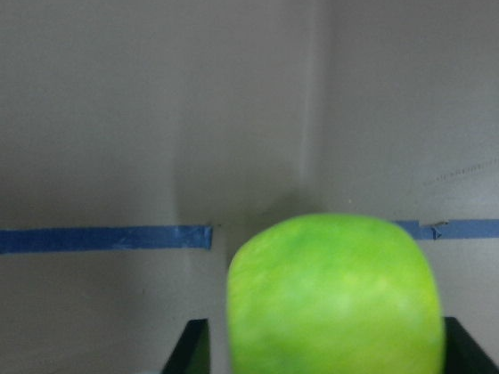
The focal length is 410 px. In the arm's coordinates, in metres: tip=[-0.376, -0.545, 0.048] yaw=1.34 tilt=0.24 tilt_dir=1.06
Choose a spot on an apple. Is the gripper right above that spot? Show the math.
Apple: pixel (335, 313)
Going straight down, the gripper lands at: (319, 331)
Gap right in the picture: about 0.001 m
Gap up in the picture: about 0.016 m
Picture right, in the arm's axes = (cos(yaw), sin(yaw)) = (cos(1.34), sin(1.34)) = (0.229, 0.973)
Picture up, in the arm's axes = (-sin(yaw), cos(yaw)) = (-0.973, 0.229)
Move = gap right * picture right + gap up * picture up = 0.001 * (0.229, 0.973) + 0.016 * (-0.973, 0.229) = (-0.015, 0.005) m
Target = tip + move = (-0.376, -0.545) + (-0.015, 0.005) = (-0.391, -0.540) m
Distance to move = sqrt((-0.015)^2 + 0.005^2) = 0.016 m
Lined up (within 0.02 m)? 0.016 < 0.02, so yes
